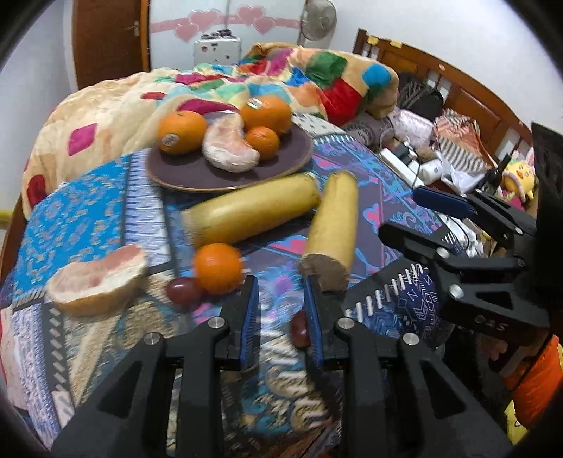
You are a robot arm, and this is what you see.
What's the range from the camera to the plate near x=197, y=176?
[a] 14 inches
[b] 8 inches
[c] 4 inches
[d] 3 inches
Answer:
b
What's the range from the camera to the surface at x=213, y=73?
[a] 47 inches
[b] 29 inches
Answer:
b
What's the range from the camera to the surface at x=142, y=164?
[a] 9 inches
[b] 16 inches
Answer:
a
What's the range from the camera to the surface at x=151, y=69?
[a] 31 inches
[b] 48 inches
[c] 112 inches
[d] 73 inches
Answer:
b
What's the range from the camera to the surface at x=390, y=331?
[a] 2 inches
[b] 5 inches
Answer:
b
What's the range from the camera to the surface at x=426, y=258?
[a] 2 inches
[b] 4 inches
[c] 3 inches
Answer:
b
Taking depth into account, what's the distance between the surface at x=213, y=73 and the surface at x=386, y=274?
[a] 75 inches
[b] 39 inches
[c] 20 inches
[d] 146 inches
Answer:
b
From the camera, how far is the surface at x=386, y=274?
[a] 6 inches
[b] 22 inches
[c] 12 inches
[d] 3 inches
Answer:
a
